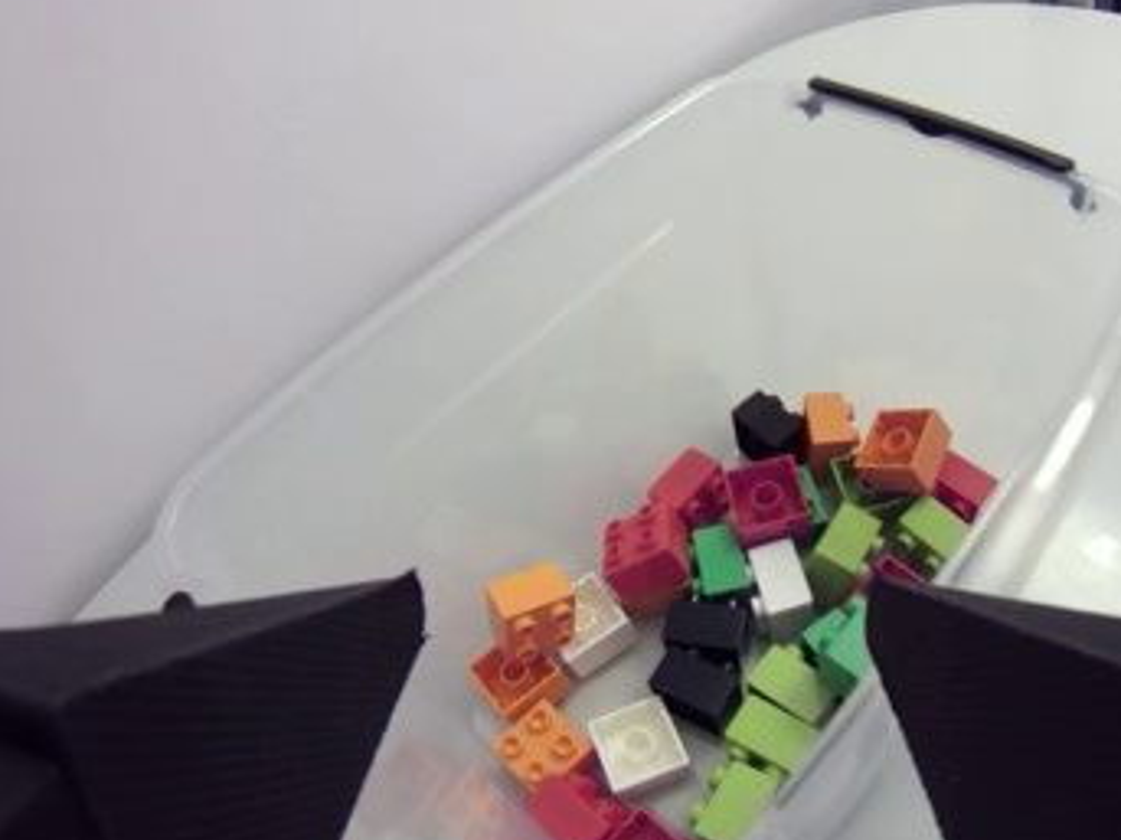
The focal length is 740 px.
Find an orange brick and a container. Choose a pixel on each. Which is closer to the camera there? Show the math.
Orange brick: pixel (531, 593), depth ~ 28.2 cm
Container: pixel (792, 250), depth ~ 31.6 cm
Compare the depths: 28.2 < 31.6
Closer to the camera: orange brick
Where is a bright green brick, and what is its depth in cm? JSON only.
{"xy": [743, 782], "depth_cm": 24.2}
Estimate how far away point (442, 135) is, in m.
0.49
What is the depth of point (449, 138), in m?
0.50
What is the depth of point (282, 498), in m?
0.21
